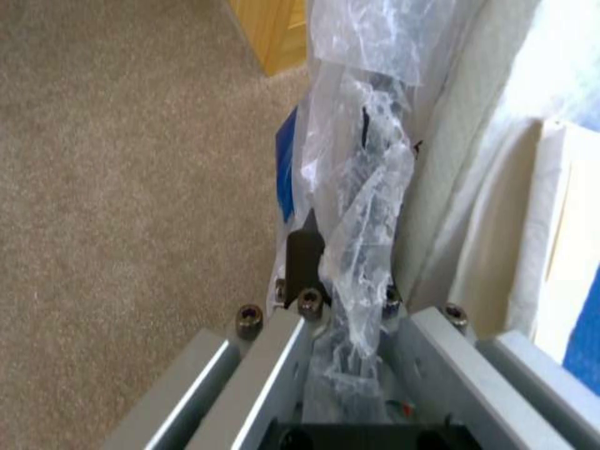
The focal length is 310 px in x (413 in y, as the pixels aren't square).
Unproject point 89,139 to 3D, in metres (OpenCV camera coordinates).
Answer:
(-0.319, -0.100, 0.459)

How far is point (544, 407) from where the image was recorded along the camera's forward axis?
68 millimetres

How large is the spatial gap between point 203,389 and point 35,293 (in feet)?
1.446

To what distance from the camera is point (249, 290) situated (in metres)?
0.479

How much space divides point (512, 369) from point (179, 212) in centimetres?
46.9

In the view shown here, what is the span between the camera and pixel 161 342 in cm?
40.9

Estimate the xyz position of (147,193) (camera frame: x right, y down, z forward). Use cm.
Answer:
(-23.2, -3.9, 46.5)

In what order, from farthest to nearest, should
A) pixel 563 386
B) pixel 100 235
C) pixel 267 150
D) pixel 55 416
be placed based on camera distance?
pixel 267 150
pixel 100 235
pixel 55 416
pixel 563 386

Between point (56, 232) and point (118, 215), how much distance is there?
76 mm

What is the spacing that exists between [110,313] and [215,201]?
193mm

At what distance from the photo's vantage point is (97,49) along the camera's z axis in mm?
498

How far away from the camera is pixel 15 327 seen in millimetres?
365

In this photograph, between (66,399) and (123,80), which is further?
(123,80)

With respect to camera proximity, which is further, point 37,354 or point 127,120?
point 127,120

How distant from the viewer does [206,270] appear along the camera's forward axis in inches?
18.23

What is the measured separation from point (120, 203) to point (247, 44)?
0.338m

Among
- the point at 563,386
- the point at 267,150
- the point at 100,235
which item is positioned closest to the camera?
the point at 563,386

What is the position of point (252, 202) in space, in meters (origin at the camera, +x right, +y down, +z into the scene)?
(-0.081, -0.031, 0.527)

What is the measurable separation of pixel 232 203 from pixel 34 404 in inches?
12.38

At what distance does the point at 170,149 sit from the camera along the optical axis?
19.57 inches

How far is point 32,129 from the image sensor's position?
1.432 ft

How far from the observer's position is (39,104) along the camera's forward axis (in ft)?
1.469

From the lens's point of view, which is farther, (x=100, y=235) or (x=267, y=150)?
(x=267, y=150)
